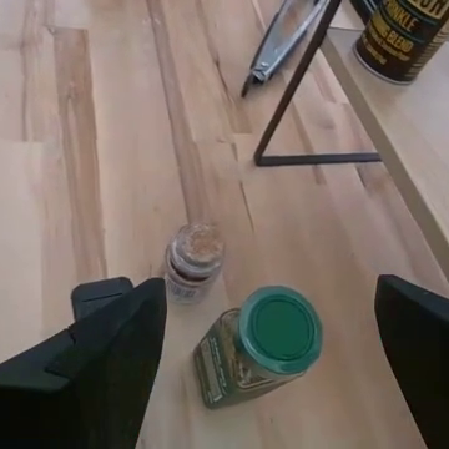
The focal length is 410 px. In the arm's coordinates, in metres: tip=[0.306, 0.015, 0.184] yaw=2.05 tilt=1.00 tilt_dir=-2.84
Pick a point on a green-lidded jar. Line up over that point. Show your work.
Green-lidded jar: at (257, 349)
Going straight down, the gripper lands at: (172, 423)
Gap right in the image ≈ 0.023 m
Gap up in the image ≈ 0.015 m
Image right, in the arm's axes = (cos(yaw), sin(yaw)) = (cos(2.05), sin(2.05)) = (-0.461, 0.887)
Image up, in the arm's axes = (-sin(yaw), cos(yaw)) = (-0.887, -0.461)
Move = gap right * image right + gap up * image up = 0.023 * (-0.461, 0.887) + 0.015 * (-0.887, -0.461) = (-0.024, 0.013) m
New position = tip + move = (0.306, 0.015) + (-0.024, 0.013) = (0.282, 0.028) m
Distance to move = sqrt((-0.024)^2 + 0.013^2) = 0.027 m
Lined up already (within 0.02 m)? 0.027 >= 0.02, so no
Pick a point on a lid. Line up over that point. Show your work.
Lid: at (280, 319)
Going straight down, the gripper lands at: (172, 423)
Gap right in the image ≈ 0.034 m
Gap up in the image ≈ 0.031 m
Image right, in the arm's axes = (cos(yaw), sin(yaw)) = (cos(2.05), sin(2.05)) = (-0.461, 0.887)
Image up, in the arm's axes = (-sin(yaw), cos(yaw)) = (-0.887, -0.461)
Move = gap right * image right + gap up * image up = 0.034 * (-0.461, 0.887) + 0.031 * (-0.887, -0.461) = (-0.043, 0.016) m
New position = tip + move = (0.306, 0.015) + (-0.043, 0.016) = (0.263, 0.031) m
Distance to move = sqrt((-0.043)^2 + 0.016^2) = 0.046 m
Lined up already (within 0.02 m)? 0.046 >= 0.02, so no
